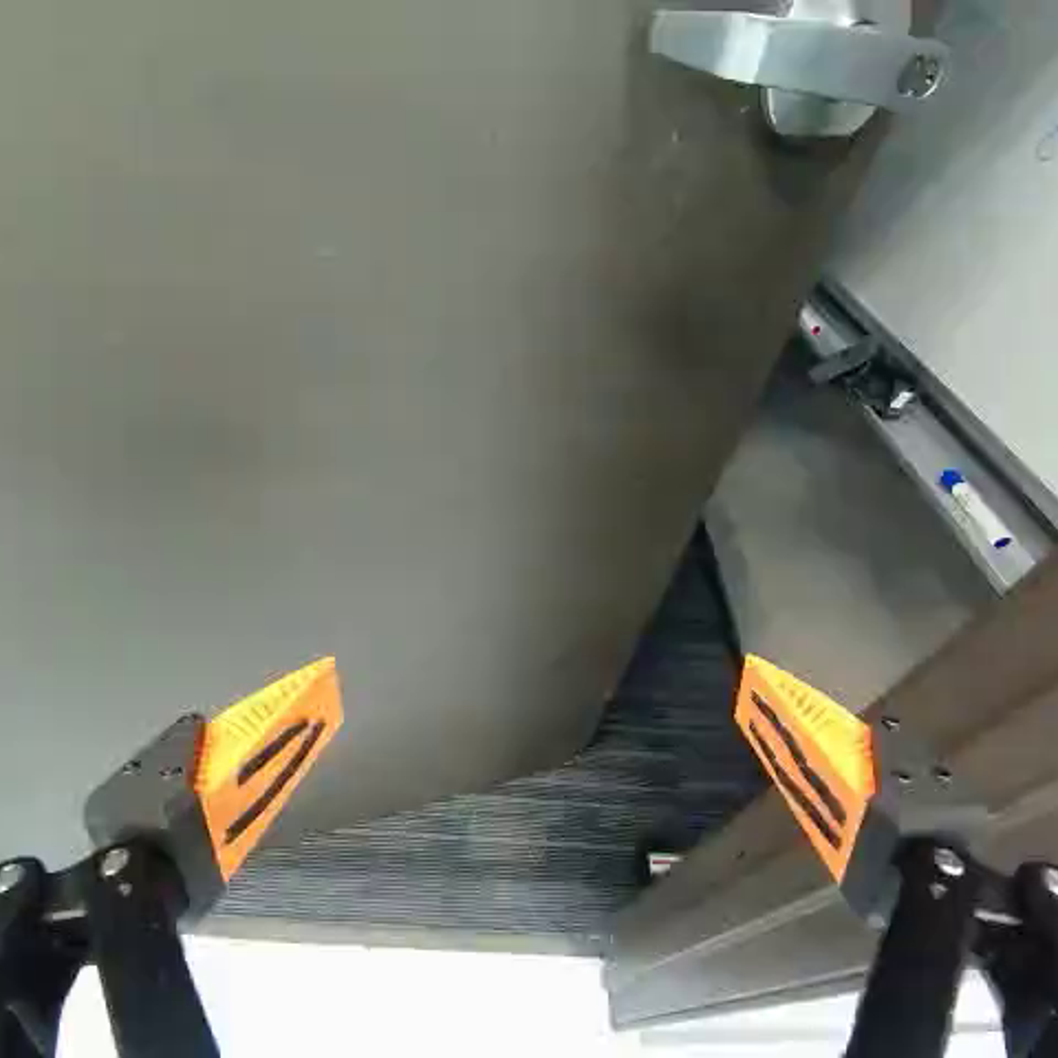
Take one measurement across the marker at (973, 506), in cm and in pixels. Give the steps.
True size ≈ 11.5 cm
Edge pixels: (943, 471), (1006, 545)
Size in the image = √((1006 − 943)² + (545 − 471)²) = 97 px
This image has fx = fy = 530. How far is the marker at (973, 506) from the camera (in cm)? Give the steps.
Distance from the camera = focal length × true size ÷ size in the image = 530 × 11.5 ÷ 97 = 62.8 cm
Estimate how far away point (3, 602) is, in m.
0.387
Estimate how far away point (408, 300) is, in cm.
32.3
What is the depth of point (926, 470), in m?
0.663
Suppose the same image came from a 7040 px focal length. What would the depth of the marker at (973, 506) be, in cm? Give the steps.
Distance from the camera = focal length × true size ÷ size in the image = 7040 × 11.5 ÷ 97 = 834.6 cm
